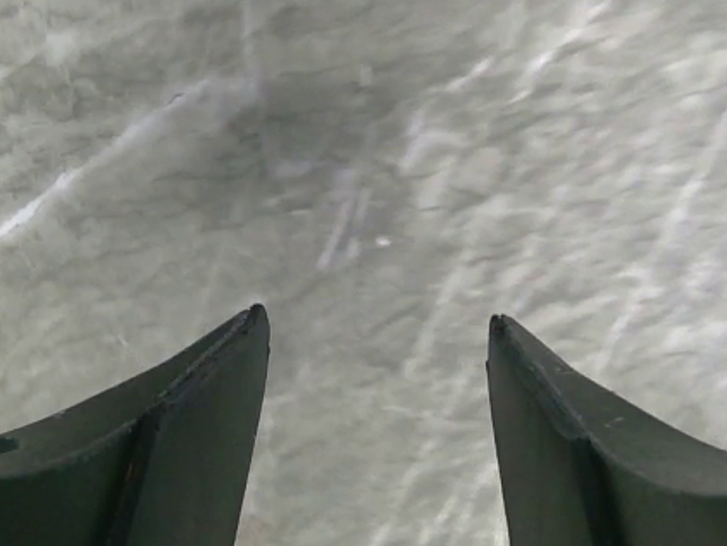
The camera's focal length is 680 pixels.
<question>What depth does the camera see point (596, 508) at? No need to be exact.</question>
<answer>7 centimeters.</answer>
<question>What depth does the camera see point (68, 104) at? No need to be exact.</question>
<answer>17 centimeters.</answer>
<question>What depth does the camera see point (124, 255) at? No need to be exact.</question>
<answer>19 centimeters.</answer>
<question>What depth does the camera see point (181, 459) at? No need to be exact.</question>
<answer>10 centimeters.</answer>
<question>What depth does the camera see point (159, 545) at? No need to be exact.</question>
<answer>9 centimeters.</answer>
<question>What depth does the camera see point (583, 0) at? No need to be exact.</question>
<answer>22 centimeters.</answer>
